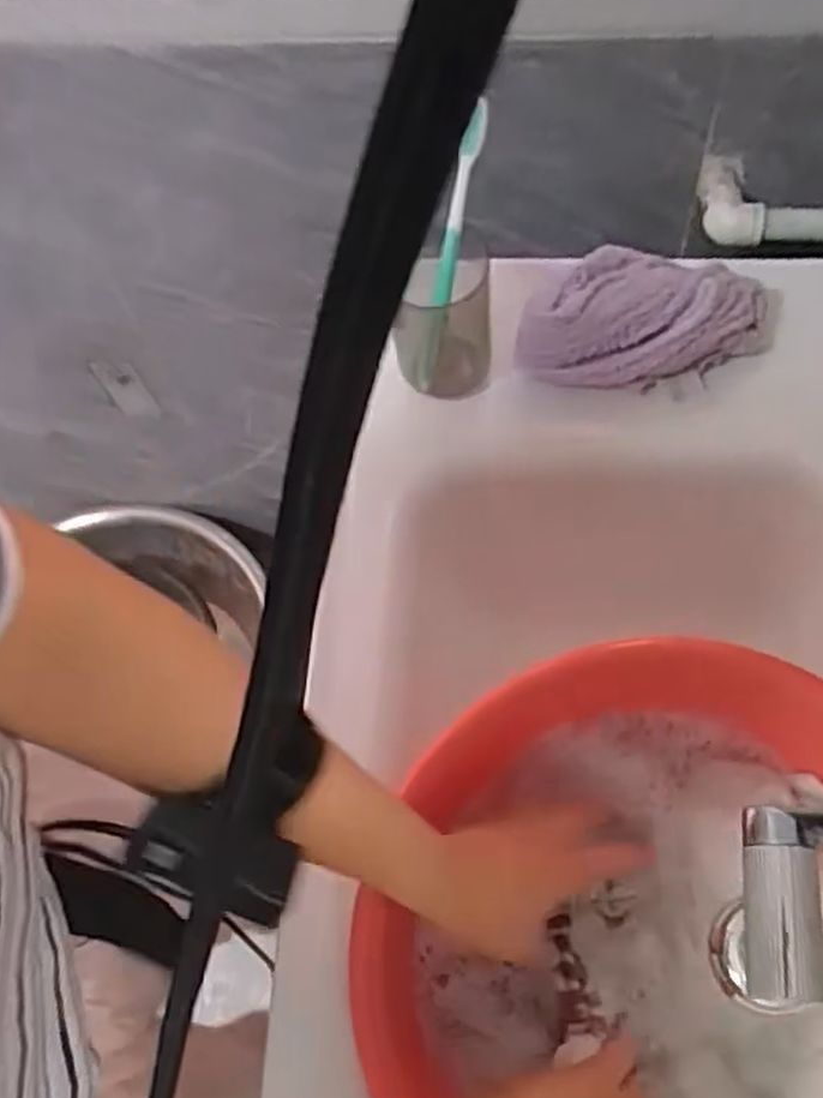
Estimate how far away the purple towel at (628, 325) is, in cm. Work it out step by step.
Edges: (517, 325), (773, 325)
Actual span ≈ 19.0 cm
Span in pixels = 773 - 517 = 256 px
Focal length ≈ 840 px
Distance from the camera = focal length · actual span / span in pixels = 840 · 19.0 / 256 = 62.3 cm
